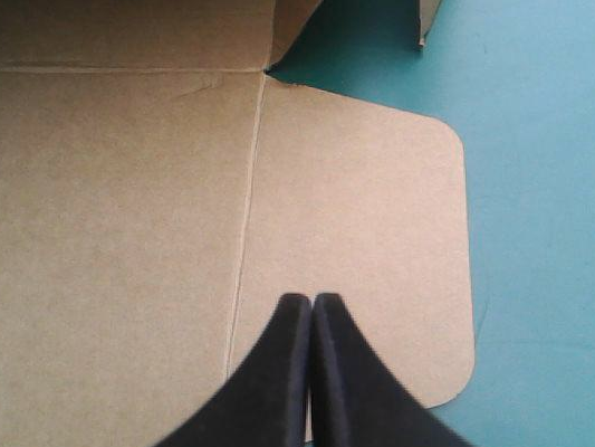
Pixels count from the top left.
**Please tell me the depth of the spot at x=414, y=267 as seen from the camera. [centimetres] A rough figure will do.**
That's 24cm.

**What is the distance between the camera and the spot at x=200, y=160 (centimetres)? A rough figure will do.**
26cm or so.

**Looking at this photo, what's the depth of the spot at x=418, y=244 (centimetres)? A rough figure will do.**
Close to 24cm.

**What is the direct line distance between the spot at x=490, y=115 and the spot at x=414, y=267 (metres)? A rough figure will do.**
Looks like 0.08m.

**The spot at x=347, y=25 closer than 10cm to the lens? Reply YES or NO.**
NO

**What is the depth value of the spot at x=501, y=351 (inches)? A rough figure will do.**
The depth is 9in.

